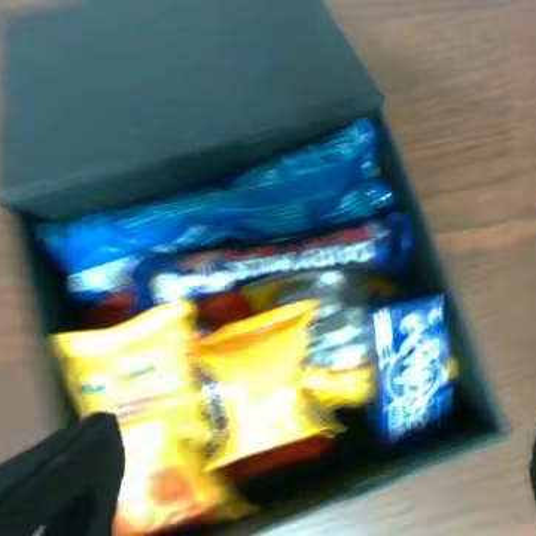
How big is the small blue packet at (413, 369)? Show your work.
Physical size ≈ 6.9 cm
Edges: (413, 301), (413, 435)
Size in the image = 435 - 301 = 134 px
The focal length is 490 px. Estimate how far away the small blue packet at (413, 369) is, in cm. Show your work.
Depth = focal length × physical size / size in the image = 490 × 6.9 / 134 = 25.2 cm
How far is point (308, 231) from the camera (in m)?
0.26
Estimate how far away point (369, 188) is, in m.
0.27
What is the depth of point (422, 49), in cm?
36.2
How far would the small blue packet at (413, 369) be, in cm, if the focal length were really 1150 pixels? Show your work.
Depth = focal length × physical size / size in the image = 1150 × 6.9 / 134 = 59.2 cm
